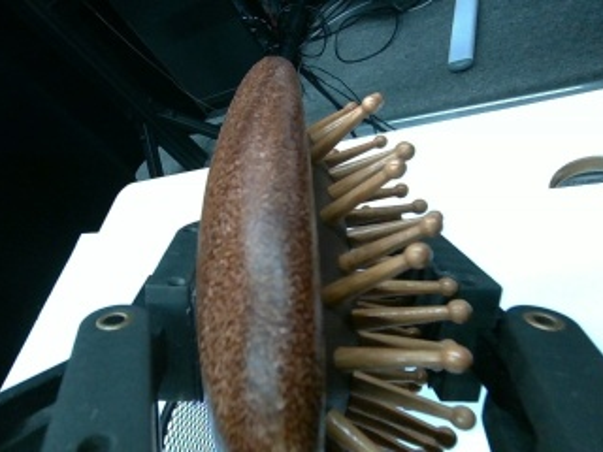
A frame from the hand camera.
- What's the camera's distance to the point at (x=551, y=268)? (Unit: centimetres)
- It's 24.0 centimetres away.
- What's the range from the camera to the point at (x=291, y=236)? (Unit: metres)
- 0.062 metres or so.
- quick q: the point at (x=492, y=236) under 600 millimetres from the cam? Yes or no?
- Yes
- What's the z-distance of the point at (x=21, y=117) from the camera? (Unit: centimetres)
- 119.0 centimetres.
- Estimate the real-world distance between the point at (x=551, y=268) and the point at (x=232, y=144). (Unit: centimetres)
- Just about 22.9 centimetres.
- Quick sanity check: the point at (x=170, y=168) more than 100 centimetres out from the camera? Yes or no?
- Yes
